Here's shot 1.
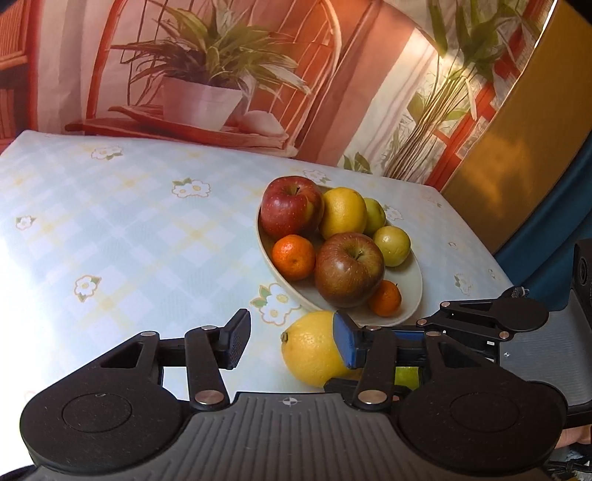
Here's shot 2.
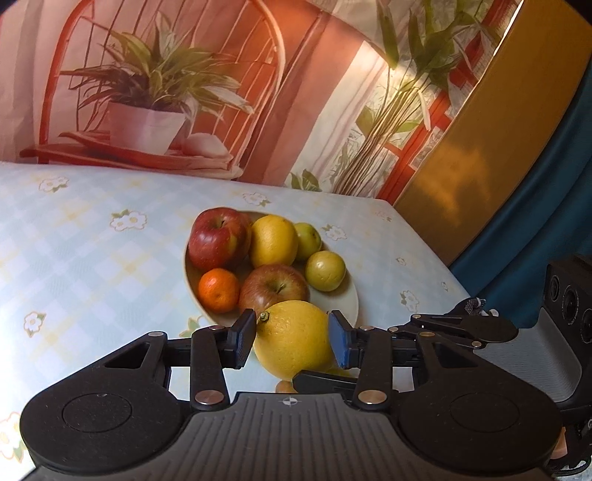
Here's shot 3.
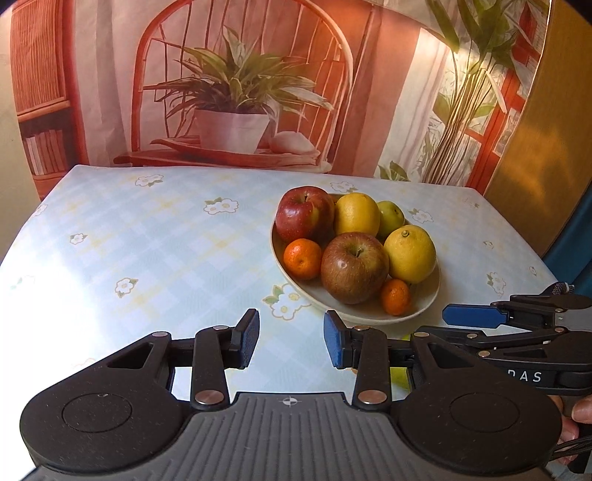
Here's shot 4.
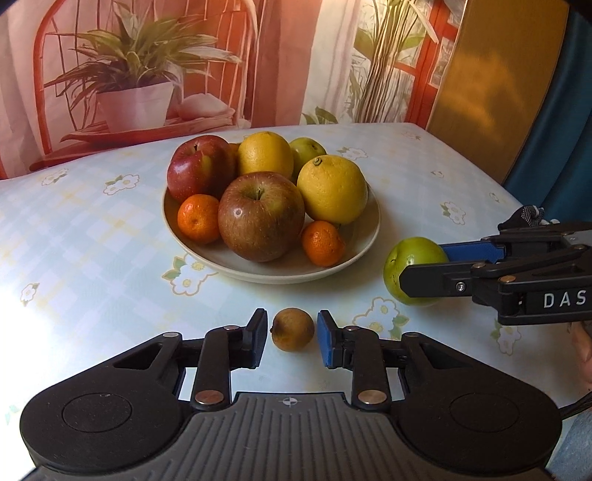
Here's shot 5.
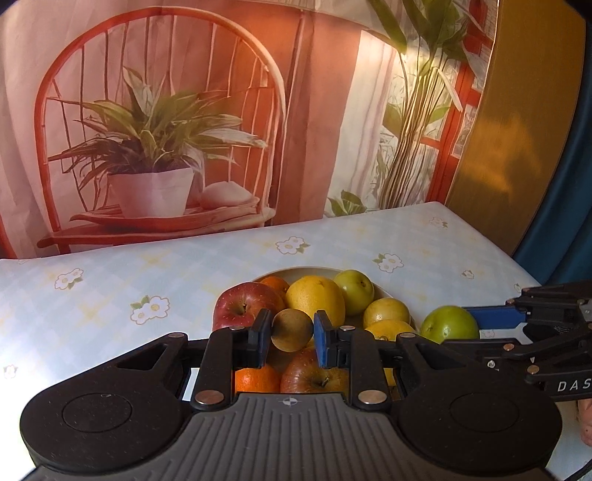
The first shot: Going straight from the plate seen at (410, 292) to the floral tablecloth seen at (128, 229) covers 0.297 m.
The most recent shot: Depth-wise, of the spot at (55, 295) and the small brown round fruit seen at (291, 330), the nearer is the small brown round fruit seen at (291, 330).
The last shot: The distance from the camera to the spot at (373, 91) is 0.428 m.
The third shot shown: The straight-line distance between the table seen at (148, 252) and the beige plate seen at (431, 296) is 0.304 m.
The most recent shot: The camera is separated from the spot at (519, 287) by 0.353 m.
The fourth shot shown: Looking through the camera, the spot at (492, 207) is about 0.341 m away.
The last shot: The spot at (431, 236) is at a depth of 0.443 m.
